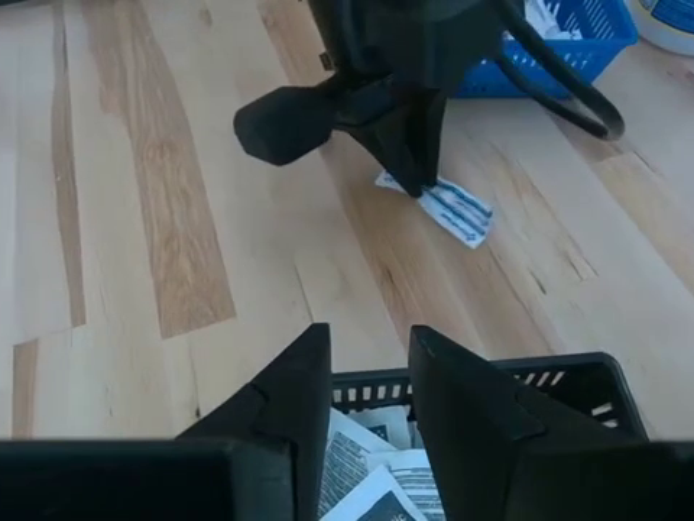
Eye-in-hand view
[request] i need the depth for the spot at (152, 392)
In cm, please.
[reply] Roughly 25.4 centimeters.
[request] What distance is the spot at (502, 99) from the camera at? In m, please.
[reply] Roughly 0.365 meters.
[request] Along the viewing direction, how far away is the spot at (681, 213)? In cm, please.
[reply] Roughly 30.9 centimeters.
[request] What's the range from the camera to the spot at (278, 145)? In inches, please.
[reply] Roughly 9.5 inches.
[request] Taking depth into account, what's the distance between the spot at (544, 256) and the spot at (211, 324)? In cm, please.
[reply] Roughly 20.7 centimeters.
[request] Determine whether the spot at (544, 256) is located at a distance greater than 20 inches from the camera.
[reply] Nope.
